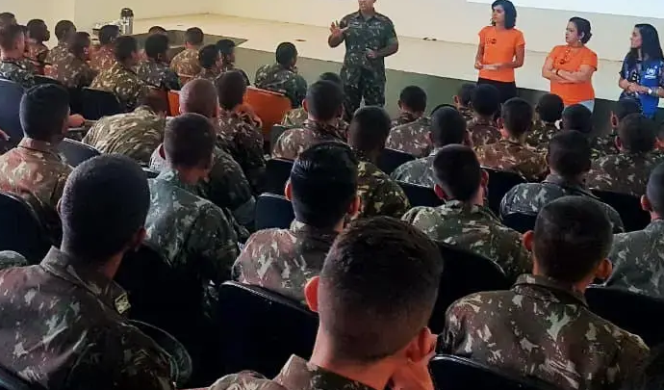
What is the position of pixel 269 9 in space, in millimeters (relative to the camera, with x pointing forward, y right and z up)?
(13835, -885, 2650)

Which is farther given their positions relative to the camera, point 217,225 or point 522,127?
point 522,127

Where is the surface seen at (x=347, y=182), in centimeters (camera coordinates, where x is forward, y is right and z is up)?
(275, 4, 4)

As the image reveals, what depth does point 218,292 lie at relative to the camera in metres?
2.56

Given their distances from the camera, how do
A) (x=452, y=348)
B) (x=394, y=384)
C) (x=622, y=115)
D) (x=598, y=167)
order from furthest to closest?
(x=622, y=115) > (x=598, y=167) > (x=452, y=348) > (x=394, y=384)

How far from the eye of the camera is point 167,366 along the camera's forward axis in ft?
6.42

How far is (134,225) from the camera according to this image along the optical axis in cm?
218

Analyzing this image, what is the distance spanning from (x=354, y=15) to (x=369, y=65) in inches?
18.6

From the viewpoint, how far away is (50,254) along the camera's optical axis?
6.88 ft

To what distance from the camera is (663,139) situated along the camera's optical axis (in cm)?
496

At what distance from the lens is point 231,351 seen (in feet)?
8.61

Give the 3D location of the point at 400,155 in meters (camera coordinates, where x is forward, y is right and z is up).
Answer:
(5.29, 0.36, 0.21)

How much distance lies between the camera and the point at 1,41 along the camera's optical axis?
6.36 meters

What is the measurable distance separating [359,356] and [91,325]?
1.95 feet

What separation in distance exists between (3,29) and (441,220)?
415cm

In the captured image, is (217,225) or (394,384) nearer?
(394,384)

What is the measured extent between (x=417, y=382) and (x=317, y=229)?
99 centimetres

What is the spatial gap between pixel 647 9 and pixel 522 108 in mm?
5438

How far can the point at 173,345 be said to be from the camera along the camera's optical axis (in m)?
2.51

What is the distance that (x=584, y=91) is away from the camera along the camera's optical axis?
775 cm

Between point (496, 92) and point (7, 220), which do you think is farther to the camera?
point (496, 92)

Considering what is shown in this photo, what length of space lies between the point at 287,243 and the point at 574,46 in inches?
215

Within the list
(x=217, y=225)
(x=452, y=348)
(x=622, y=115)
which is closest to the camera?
(x=452, y=348)
